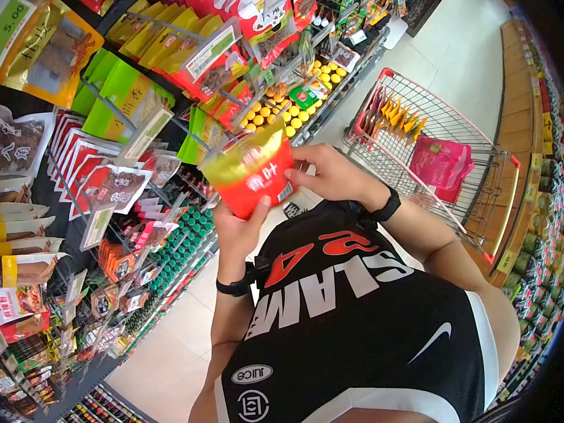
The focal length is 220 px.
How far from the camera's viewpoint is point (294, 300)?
28.8 cm

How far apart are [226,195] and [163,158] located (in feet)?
1.32

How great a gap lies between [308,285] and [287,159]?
190 mm

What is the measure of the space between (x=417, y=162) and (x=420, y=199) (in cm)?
17.9

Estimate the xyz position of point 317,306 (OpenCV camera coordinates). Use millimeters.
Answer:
(47, 118, 250)

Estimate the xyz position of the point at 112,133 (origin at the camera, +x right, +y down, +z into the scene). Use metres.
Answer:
(-0.316, -0.147, 0.295)

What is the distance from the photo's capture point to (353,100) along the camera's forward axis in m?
1.27

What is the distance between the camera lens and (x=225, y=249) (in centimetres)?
33.8

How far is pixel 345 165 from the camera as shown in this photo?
11.80 inches

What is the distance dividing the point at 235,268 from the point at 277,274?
0.234 ft

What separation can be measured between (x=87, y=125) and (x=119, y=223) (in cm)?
39.9

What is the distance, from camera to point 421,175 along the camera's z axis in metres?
0.86

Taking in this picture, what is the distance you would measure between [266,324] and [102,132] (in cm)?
43.0

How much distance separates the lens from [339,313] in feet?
0.73

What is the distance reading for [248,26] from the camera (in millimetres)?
270

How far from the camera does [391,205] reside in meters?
0.31

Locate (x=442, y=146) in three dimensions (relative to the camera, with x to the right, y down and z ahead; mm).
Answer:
(769, -288, 778)

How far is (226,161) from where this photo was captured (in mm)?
270
